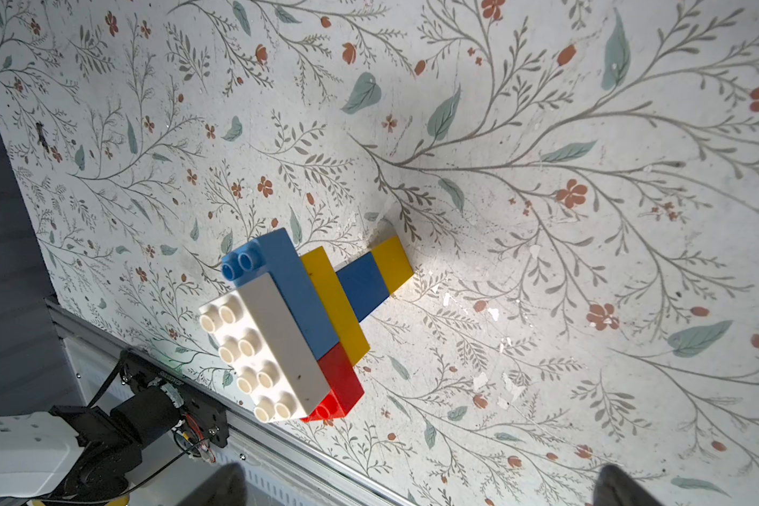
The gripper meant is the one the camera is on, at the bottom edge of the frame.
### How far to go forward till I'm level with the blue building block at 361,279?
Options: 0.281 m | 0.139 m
0.139 m

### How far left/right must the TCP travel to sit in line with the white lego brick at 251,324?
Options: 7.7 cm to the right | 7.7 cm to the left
7.7 cm to the left

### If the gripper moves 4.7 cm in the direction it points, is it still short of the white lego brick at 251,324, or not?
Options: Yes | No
Yes

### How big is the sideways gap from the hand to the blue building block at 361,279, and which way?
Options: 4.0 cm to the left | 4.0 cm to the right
4.0 cm to the left

